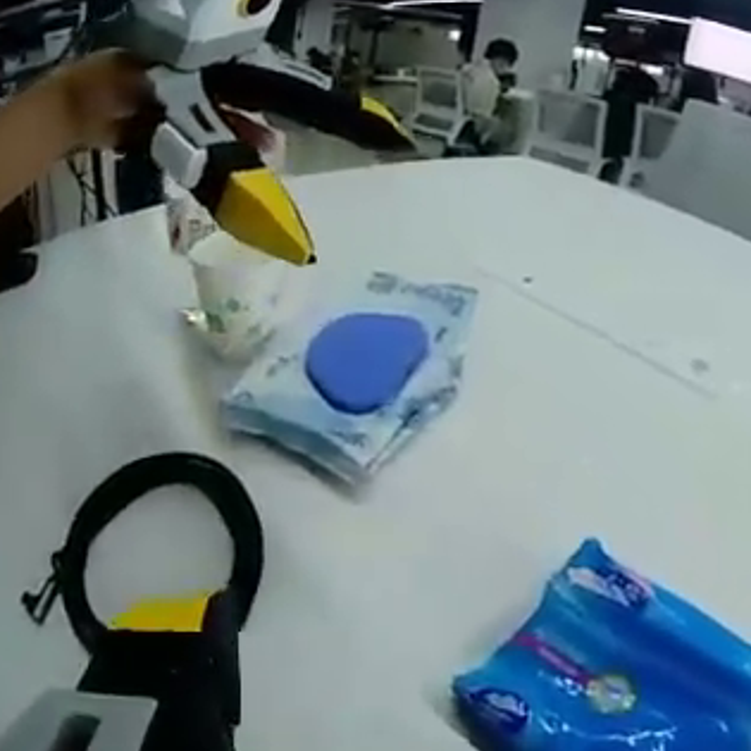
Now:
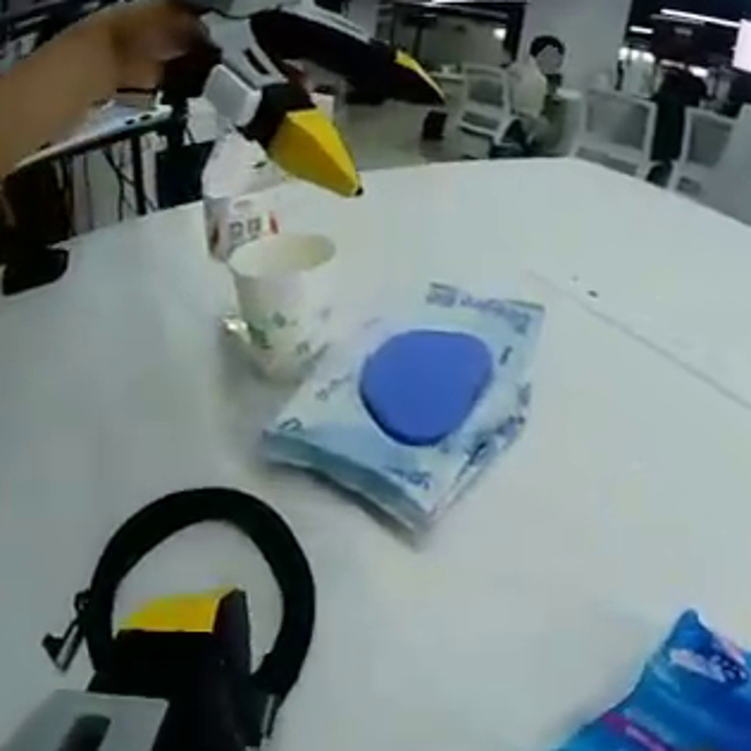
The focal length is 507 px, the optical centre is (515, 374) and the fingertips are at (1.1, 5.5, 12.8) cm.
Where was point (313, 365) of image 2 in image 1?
[263, 347]
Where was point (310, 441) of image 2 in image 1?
[261, 410]
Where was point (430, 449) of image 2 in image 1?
[367, 416]
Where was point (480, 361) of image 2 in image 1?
[416, 339]
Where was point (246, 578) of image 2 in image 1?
[205, 531]
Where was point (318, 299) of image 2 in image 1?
[268, 285]
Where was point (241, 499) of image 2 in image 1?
[201, 463]
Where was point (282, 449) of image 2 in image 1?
[236, 418]
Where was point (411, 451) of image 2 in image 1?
[350, 418]
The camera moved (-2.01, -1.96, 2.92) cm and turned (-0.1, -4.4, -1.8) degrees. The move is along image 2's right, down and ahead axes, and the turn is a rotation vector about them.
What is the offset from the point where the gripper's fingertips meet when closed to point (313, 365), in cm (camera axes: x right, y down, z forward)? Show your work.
Match in image 1: (263, 347)
Lens distortion: too large to triangulate
Depth by eye ~ 31.9 cm
Right of the camera ~ -13.5 cm
Down from the camera ~ -0.6 cm
From the fingertips = (right, down, depth) - fingertips = (-13.5, -0.6, 31.9) - (1.1, 5.5, 12.8) = (-14.6, -6.1, 19.1) cm
Between the fingers? no
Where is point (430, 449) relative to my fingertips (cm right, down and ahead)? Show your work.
Match in image 1: (367, 416)
Lens distortion: small
With the camera's turn undone = (367, 416) rotated by (0.1, 4.4, 1.8) degrees = (407, 410)
Disparity in y = 410 - 449 = -39 px
Pixels from centre = 410 - 374 = 36 px
Depth = (focal length * move down - pixels from centre * move ahead) / disparity = (507 * (-1.96) - 36 * 2.92) / (-39) = (-993.72 - 105.12) / (-39) = -1098.84 / (-39) = 28.2 cm
Right of the camera = (x - centre x) * depth / focal length = (430 - 515) * 28.2 / 507 = -4.7 cm
Down from the camera = (y - centre y) * depth / focal length = (449 - 374) * 28.2 / 507 = 4.2 cm
From the fingertips = (right, down, depth) - fingertips = (-4.7, 4.2, 28.2) - (1.1, 5.5, 12.8) = (-5.8, -1.3, 15.4) cm
Between the fingers? no
